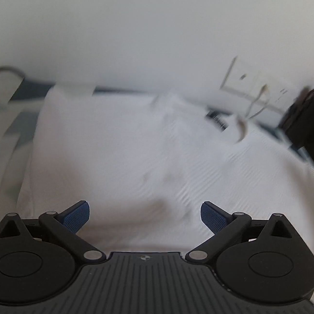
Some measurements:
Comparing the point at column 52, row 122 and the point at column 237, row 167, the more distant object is the point at column 237, row 167.
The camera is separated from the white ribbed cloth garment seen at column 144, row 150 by 9.7 inches.
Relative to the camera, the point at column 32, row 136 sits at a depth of 8.4 inches.
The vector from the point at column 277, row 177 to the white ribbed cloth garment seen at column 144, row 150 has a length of 10.7 inches.
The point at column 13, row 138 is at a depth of 8.0 inches.
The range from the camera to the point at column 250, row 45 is 12.3 inches.
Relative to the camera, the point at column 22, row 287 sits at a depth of 1.3 inches.
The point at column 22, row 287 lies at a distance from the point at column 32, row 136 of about 9.4 inches.
